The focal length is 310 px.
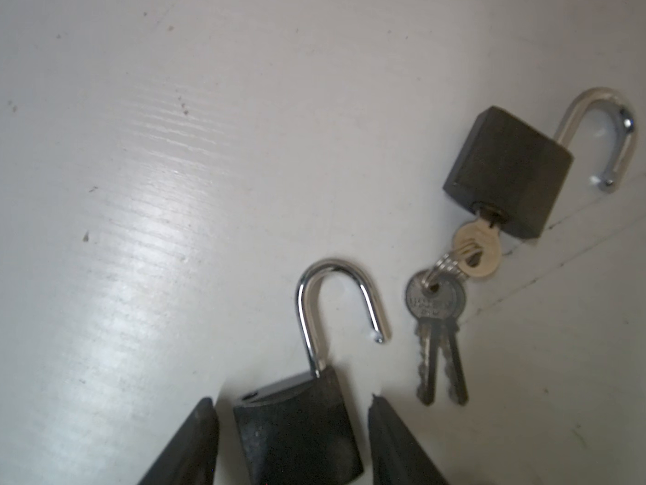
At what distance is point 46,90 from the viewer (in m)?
0.102

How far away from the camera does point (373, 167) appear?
4.33 inches

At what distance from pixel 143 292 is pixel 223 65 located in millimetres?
80

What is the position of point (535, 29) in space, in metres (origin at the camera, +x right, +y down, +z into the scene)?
(0.079, -0.075, 0.123)

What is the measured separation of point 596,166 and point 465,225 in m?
0.055

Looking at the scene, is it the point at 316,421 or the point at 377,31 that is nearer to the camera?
the point at 316,421

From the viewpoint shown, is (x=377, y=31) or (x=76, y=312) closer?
(x=76, y=312)

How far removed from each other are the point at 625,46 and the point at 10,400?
243mm

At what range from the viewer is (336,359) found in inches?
4.02

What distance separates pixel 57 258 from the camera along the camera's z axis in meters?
0.096

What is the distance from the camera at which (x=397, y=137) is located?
11.2cm

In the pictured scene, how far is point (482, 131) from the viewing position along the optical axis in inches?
4.09

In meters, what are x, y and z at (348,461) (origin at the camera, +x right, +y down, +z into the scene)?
(0.005, 0.045, 0.070)

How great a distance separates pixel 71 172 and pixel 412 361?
0.130 metres

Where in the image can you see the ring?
(443,266)

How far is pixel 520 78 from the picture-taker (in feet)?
0.394

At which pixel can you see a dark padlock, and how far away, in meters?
(296, 444), 0.087 meters

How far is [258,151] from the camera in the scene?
0.349ft

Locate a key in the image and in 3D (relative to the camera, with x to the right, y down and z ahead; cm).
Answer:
(476, 245), at (5.0, 0.1, 10.7)
